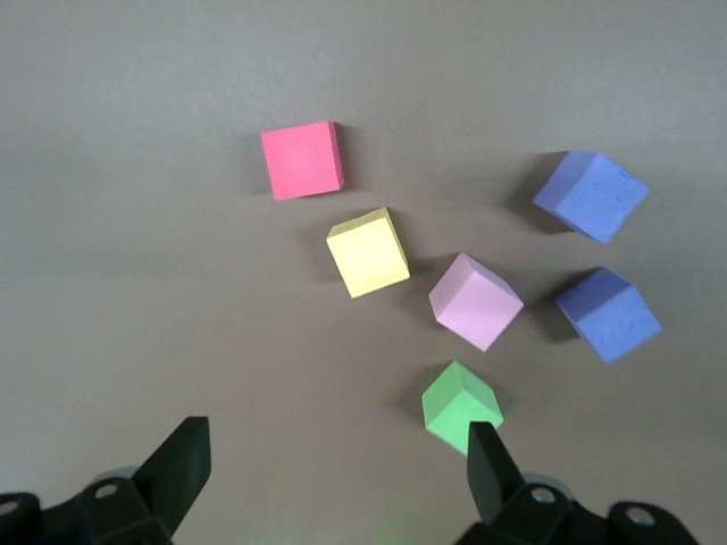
Input: Let's figure out how wide the pink block at <301, 153> is. No need to be exact.
Output: about 0.06 metres
Input: Let's figure out how wide the matte purple cube at <588, 192> is. No need to be exact.
Output: about 0.08 metres
Input: Measure how far the pink block at <301, 153> and the matte purple cube at <588, 192> are from each other. No need to be exact.
Output: about 0.26 metres
Input: What's the range from the camera to the matte purple cube at <588, 192>? No need to be exact.
Output: about 0.39 metres
Input: please estimate depth for the yellow block at <365, 246>
No need to be exact.
Output: about 0.41 metres
